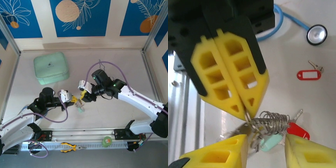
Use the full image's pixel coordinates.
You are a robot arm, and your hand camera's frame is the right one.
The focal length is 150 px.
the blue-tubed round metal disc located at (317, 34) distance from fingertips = 31 centimeters
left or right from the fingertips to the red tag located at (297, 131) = right
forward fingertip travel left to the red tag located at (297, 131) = 14 centimeters
